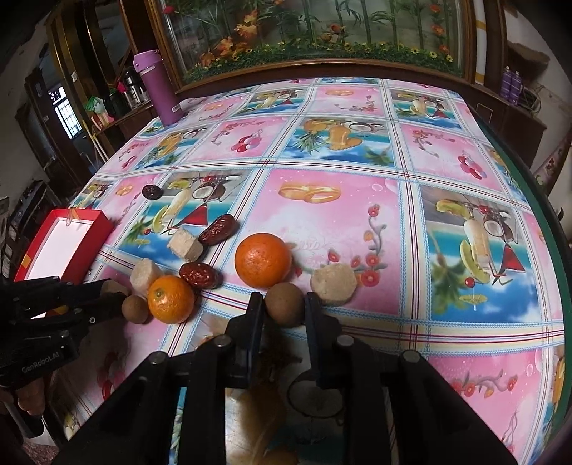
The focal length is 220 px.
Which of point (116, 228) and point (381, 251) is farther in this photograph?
point (116, 228)

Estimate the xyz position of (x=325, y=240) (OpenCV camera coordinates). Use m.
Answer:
(0.030, -0.001, 0.155)

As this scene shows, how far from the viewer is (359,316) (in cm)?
11.8

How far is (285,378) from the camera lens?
104 mm

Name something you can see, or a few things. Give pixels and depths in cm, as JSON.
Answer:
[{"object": "larger orange", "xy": [262, 259], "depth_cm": 11.9}]

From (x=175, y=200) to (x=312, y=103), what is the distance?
28.6cm

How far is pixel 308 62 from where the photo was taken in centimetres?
84.4

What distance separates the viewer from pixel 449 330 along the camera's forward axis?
9.7 cm

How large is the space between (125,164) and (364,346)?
19.75 inches

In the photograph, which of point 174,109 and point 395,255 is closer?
point 395,255

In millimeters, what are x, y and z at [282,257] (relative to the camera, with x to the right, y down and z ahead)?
(0, 9, 120)

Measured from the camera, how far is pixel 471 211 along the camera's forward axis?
0.14m

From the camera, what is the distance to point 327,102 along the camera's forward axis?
326 millimetres

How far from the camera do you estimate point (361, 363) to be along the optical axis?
0.06 m

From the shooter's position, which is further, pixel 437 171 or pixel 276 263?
pixel 437 171

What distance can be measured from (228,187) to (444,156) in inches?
9.91

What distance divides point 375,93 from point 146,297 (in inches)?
17.87

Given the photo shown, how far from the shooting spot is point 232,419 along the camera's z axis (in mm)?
91
